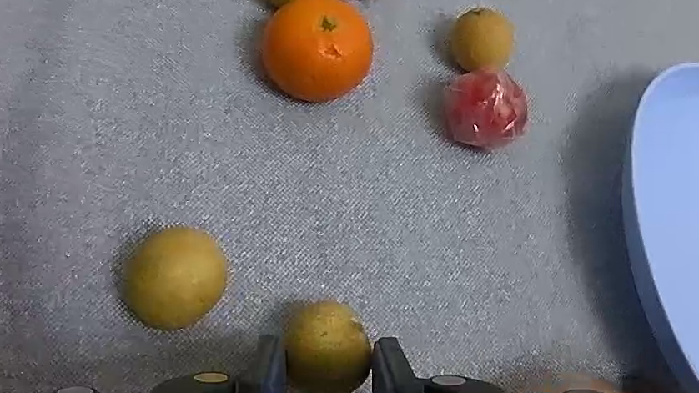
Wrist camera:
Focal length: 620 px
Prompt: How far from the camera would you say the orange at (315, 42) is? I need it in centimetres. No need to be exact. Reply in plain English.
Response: In camera coordinates, the orange at (315, 42) has a depth of 20 centimetres.

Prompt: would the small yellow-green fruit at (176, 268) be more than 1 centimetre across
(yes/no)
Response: yes

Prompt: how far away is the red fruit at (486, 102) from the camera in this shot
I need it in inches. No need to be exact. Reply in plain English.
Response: Relative to the camera, the red fruit at (486, 102) sits at a depth of 9 inches.

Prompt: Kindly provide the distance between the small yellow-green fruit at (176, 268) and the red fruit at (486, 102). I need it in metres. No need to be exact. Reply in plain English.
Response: Between the small yellow-green fruit at (176, 268) and the red fruit at (486, 102), the distance is 0.12 metres.

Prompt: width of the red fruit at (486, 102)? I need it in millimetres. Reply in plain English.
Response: The width across the red fruit at (486, 102) works out to 31 millimetres.

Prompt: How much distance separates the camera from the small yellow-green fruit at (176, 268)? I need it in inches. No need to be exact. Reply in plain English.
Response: Seen from the camera, the small yellow-green fruit at (176, 268) lies at a depth of 6 inches.

